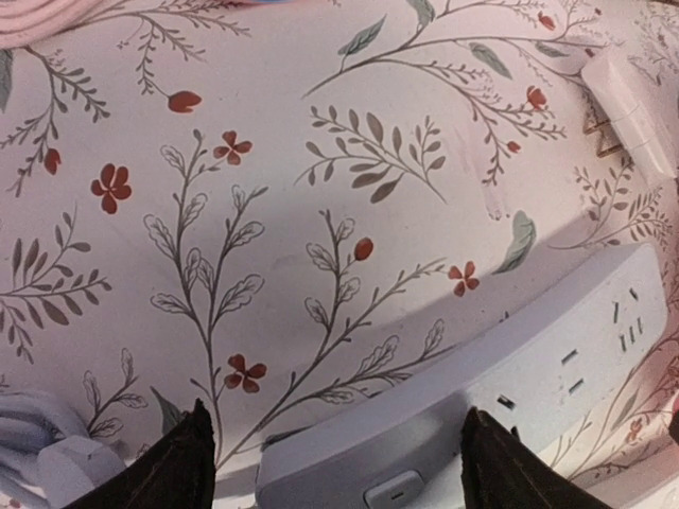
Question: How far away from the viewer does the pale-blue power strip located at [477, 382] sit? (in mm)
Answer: ~95 mm

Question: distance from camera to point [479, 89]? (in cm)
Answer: ~12.9 cm

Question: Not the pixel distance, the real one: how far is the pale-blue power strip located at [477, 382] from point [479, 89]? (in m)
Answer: ~0.110 m

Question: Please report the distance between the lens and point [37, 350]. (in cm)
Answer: ~10.2 cm

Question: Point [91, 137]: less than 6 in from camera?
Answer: Yes

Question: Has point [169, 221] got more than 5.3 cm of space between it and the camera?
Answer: Yes

